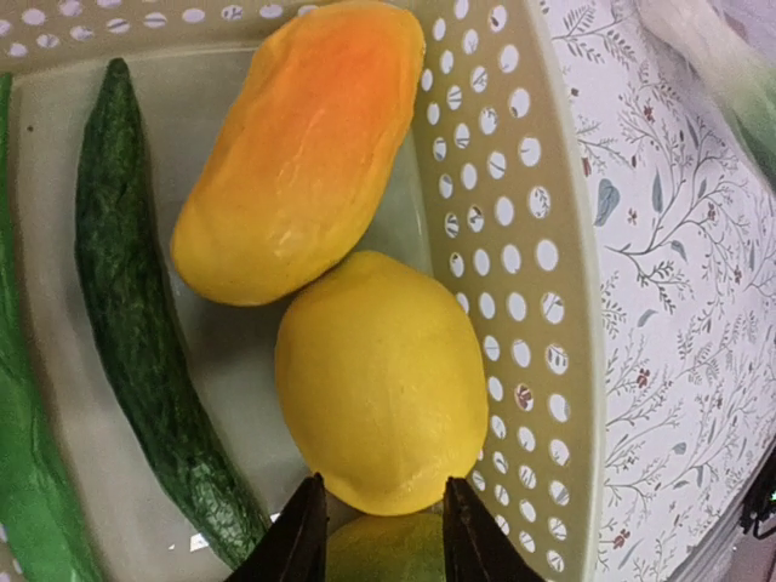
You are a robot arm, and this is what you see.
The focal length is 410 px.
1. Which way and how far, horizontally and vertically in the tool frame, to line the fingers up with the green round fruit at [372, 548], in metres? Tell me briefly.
It's 0.004 metres to the left and 0.048 metres down.
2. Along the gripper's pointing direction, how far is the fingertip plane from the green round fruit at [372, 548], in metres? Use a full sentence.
Along the gripper's pointing direction, the green round fruit at [372, 548] lies ahead of the fingertips by 0.010 metres.
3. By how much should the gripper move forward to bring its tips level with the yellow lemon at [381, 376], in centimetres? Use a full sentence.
Ignoring sideways offset, the yellow lemon at [381, 376] is ahead of the fingertips along the tool axis by 2.2 centimetres.
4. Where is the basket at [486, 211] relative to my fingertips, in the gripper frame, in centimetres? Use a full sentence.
You'd move 3.3 centimetres to the right, 5.3 centimetres up and 6.5 centimetres forward.
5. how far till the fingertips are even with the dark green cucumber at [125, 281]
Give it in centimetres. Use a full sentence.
The along-axis distance from the fingertips to the dark green cucumber at [125, 281] works out to 3.5 centimetres.
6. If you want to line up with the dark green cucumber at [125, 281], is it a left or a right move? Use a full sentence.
To reach the dark green cucumber at [125, 281], the hand has to go left.
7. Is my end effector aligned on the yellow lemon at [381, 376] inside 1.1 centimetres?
no
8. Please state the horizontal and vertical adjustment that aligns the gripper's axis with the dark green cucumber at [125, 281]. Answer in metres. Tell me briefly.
Go 0.078 metres to the left and 0.042 metres up.
